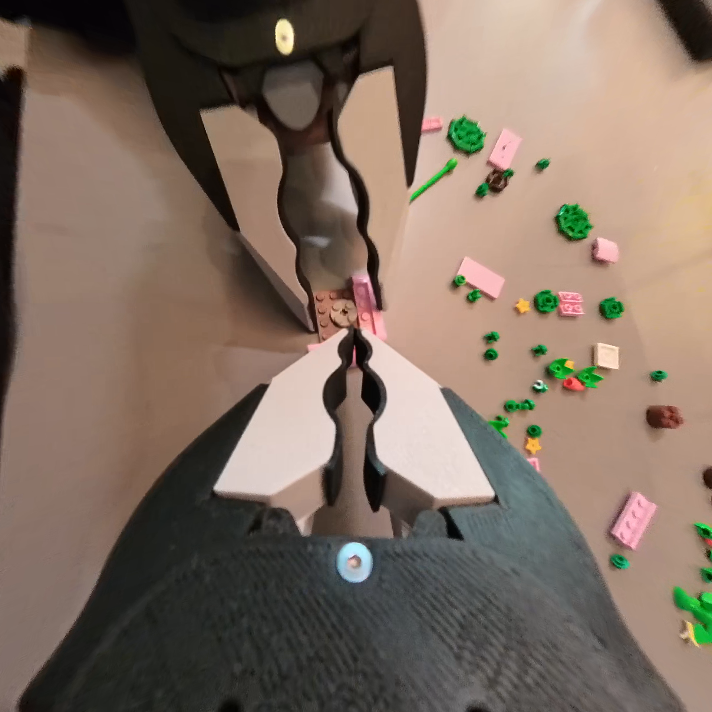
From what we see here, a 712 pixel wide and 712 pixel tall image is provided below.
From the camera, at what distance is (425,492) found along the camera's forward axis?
0.212 ft

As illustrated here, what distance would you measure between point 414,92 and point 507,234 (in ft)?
0.44

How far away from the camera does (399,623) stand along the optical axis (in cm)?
4.3

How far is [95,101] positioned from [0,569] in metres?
0.25

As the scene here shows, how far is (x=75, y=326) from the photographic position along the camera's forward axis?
15.4cm

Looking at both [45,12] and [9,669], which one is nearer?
[9,669]

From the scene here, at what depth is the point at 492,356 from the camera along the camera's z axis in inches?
7.51

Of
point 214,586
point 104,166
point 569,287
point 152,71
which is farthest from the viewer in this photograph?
point 569,287

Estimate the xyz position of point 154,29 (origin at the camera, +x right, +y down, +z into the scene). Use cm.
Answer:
(-6.4, -10.4, 9.5)

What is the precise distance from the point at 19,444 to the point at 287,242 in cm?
15.8

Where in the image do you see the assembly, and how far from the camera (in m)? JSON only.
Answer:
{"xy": [327, 308], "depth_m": 0.179}

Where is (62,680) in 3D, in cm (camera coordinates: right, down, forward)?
(-4.0, 4.5, 4.1)

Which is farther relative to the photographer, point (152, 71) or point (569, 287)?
point (569, 287)

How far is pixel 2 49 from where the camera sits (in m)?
0.17

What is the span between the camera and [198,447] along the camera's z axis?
0.244ft

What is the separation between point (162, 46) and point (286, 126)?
5.1 centimetres

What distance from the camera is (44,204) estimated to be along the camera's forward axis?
0.526ft

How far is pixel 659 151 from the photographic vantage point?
0.852ft
